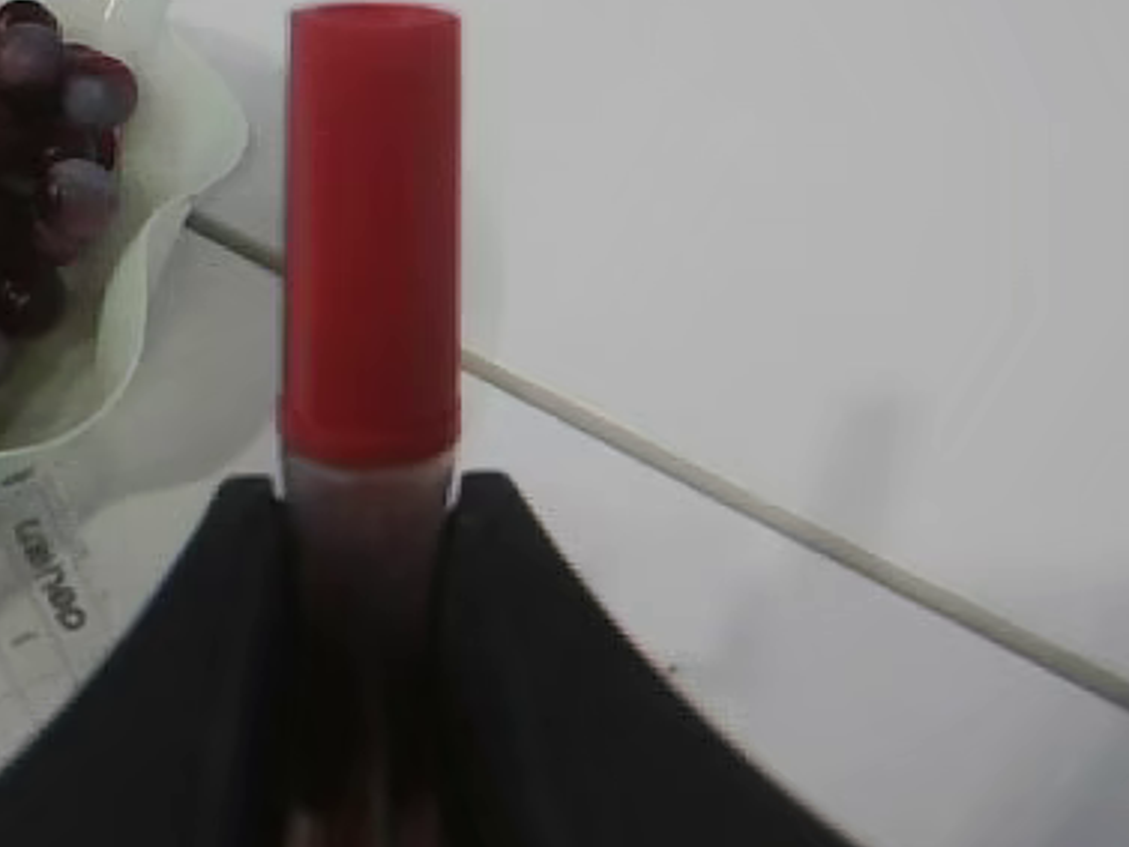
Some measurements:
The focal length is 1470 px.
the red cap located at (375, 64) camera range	0.09 m.
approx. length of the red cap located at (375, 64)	0.03 m.
